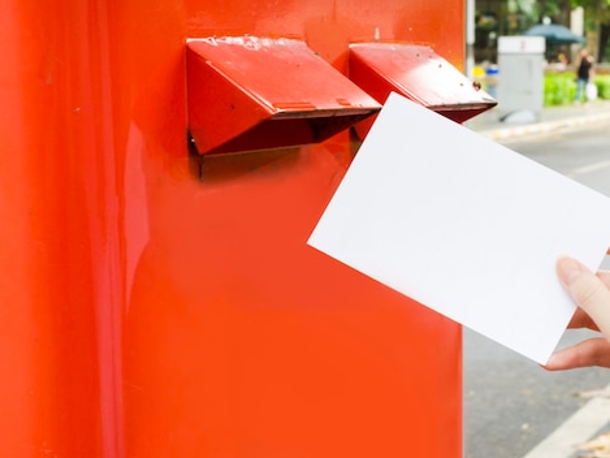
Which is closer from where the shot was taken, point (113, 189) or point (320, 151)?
point (113, 189)

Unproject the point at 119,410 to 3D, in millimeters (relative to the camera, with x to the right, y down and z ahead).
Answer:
(-201, 196, 1093)

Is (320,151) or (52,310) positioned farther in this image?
(320,151)

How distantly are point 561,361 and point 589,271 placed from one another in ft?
0.91

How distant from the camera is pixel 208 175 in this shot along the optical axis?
45.1 inches

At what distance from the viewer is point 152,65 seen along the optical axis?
1.07 meters

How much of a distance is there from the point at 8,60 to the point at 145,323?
0.31 meters

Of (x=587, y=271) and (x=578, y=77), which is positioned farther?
(x=578, y=77)

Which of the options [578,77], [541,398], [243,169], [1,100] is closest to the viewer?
[1,100]

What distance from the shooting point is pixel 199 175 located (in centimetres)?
113

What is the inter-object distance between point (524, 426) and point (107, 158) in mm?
3316

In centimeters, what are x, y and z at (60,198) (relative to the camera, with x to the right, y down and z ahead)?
(-25, -3, 104)

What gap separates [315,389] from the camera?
4.49 ft

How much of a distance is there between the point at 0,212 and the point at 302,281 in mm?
437

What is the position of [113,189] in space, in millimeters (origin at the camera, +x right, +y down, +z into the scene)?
(-198, -41, 1046)

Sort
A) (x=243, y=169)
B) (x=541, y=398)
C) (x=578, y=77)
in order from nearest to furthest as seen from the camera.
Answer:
(x=243, y=169)
(x=541, y=398)
(x=578, y=77)

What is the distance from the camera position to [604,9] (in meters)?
34.0

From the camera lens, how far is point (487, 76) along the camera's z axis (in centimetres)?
2404

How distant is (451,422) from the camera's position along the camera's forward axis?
1.71m

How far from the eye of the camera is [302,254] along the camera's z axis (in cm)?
131

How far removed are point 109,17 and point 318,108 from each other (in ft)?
0.77

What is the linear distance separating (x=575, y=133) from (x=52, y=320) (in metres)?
17.6

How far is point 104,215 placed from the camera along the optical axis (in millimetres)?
1046
